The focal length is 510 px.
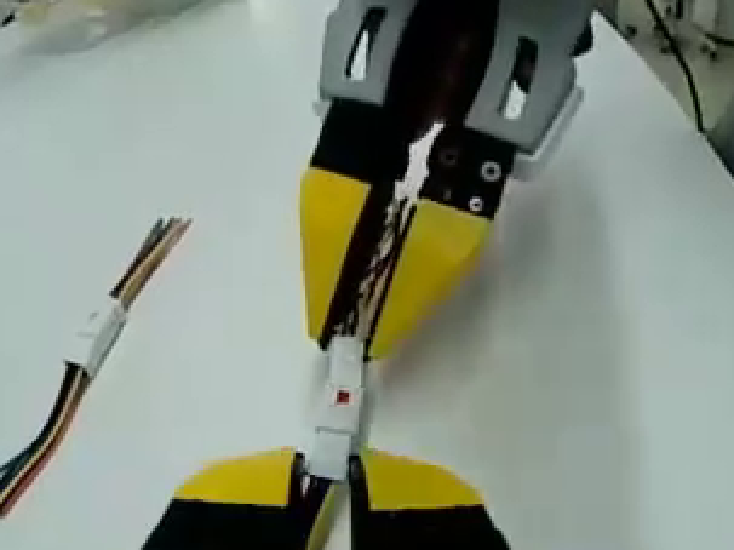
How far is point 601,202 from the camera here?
0.224 meters

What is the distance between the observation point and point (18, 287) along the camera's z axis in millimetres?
206

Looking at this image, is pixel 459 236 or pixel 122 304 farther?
pixel 122 304

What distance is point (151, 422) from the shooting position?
0.155 meters

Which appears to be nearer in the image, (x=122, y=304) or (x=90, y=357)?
(x=90, y=357)

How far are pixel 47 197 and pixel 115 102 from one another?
0.136 m

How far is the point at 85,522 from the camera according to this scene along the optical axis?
0.417ft

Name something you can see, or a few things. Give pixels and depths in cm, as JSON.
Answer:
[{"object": "white table", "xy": [669, 415], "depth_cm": 14.2}, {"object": "white joint", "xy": [88, 352], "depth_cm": 16.8}, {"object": "small white JST connector", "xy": [337, 405], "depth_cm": 13.8}]

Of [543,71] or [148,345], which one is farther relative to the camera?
[148,345]

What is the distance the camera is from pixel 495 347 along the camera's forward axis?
0.171 metres

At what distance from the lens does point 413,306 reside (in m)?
0.138

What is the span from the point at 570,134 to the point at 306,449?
22.6cm

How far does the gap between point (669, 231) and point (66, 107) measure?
1.482 ft

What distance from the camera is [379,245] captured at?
15.8 cm

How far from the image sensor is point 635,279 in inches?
7.33

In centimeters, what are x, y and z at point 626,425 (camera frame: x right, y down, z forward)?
(8.2, 4.9, 14.3)

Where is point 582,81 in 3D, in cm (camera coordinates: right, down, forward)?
(15.7, -13.4, 32.6)

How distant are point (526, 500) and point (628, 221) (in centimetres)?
14.0
